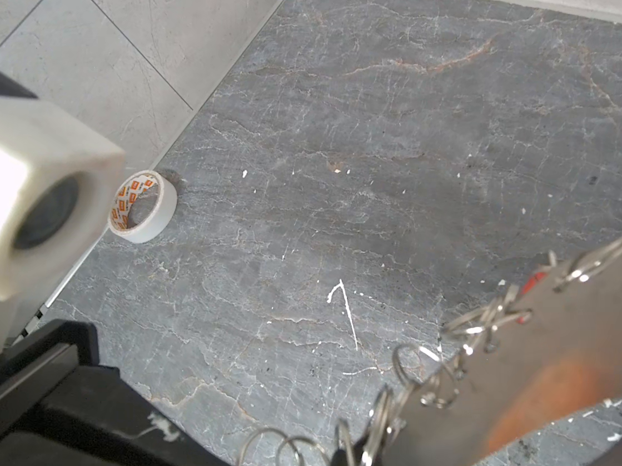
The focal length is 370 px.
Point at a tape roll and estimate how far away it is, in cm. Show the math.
Location: (147, 181)
Edges: (126, 239), (159, 175)
Size in pixels = √((159 - 126)² + (239 - 175)²) = 72 px
True size ≈ 9.1 cm
Distance = focal length × true size / size in pixels = 370 × 9.1 / 72 = 46.8 cm
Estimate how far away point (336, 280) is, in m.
0.39
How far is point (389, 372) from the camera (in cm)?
33.7
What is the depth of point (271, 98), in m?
0.52
